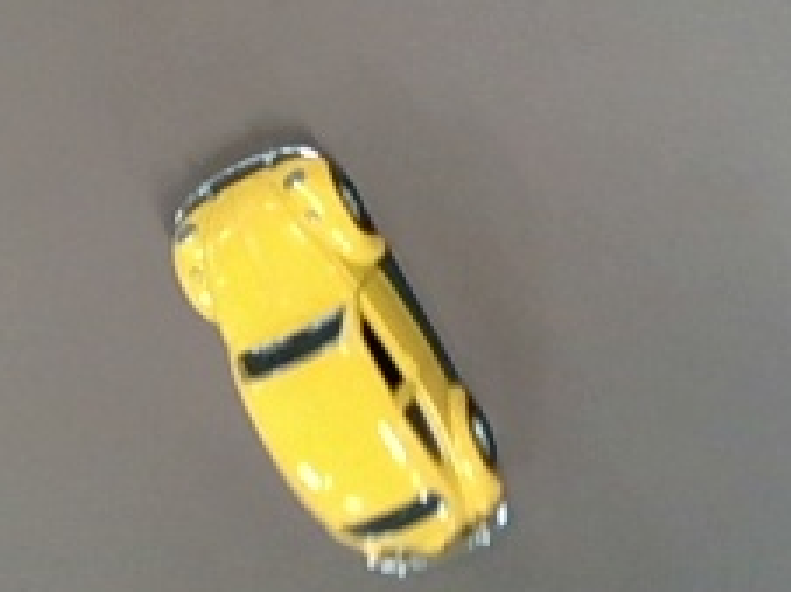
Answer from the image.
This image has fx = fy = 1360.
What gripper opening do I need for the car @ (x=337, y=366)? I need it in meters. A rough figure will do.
About 0.05 meters.

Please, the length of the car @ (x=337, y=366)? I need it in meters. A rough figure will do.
About 0.11 meters.

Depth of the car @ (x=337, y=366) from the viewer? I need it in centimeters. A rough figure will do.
About 31 centimeters.

